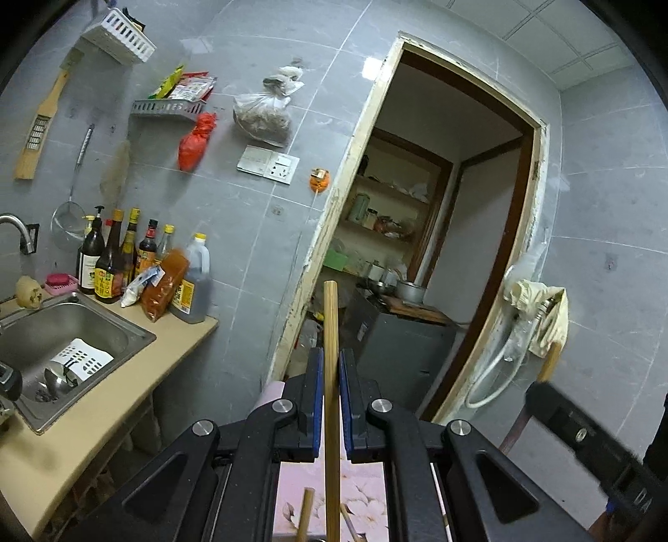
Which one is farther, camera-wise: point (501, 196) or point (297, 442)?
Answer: Point (501, 196), I'd say.
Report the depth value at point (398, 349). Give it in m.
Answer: 1.219 meters, roughly.
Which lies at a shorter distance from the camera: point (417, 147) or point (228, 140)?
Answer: Point (228, 140), it seems.
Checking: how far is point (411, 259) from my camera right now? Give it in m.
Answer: Looks like 2.050 meters.
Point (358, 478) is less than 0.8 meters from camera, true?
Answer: yep
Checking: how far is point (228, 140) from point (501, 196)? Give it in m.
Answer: Best guess: 1.405 meters.
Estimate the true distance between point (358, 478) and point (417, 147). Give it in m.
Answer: Around 2.224 meters.
